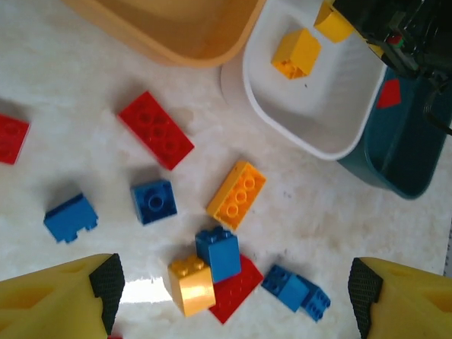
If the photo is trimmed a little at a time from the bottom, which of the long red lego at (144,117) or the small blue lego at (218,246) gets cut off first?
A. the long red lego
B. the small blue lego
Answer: B
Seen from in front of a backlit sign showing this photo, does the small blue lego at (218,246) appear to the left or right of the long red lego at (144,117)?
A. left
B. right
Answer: B
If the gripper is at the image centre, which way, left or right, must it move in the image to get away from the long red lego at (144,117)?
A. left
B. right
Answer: B
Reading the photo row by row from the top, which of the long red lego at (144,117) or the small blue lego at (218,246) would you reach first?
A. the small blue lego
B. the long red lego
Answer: B
